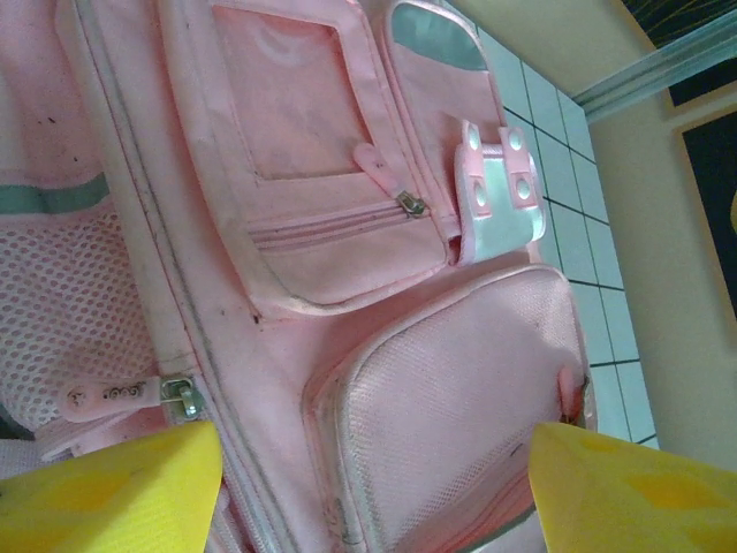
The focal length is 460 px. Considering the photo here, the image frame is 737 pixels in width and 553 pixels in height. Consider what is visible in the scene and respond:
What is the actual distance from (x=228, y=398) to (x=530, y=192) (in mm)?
251

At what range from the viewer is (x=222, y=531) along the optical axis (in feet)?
0.516

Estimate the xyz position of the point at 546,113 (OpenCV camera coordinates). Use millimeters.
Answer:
(243, -223, 611)

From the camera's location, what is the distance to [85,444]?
15.7 centimetres

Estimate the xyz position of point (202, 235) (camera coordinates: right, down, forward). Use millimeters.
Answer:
(-58, -15, 161)

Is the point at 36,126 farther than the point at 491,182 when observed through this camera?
No

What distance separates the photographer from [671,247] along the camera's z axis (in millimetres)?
665

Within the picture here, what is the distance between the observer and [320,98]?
21.6 centimetres

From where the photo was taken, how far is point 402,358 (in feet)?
0.629

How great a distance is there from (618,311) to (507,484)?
488 millimetres

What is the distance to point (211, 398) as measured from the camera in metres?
0.157

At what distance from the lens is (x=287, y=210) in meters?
0.178

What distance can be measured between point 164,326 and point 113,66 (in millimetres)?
90

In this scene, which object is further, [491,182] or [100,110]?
[491,182]

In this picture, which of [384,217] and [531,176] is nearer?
[384,217]

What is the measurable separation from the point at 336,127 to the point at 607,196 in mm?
658

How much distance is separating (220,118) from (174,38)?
0.031m

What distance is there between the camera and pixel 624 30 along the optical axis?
619 mm

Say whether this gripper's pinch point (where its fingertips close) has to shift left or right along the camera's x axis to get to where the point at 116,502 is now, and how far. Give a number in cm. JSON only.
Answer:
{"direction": "left", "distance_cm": 3.6}

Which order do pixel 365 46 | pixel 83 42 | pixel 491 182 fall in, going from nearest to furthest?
pixel 83 42 → pixel 365 46 → pixel 491 182

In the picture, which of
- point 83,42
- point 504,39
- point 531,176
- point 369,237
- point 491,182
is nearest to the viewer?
point 83,42

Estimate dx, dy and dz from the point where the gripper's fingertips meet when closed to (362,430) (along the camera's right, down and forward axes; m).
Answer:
(-0.003, 0.024, 0.080)

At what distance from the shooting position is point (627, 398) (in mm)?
573

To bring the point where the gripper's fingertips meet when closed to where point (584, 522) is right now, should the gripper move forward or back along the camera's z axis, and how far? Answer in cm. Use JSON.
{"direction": "back", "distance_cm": 2.1}

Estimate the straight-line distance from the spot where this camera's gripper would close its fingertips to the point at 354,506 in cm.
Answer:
8.6

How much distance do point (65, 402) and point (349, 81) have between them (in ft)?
0.612

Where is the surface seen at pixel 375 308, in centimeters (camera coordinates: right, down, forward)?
(0.4, 1.3, 20.2)
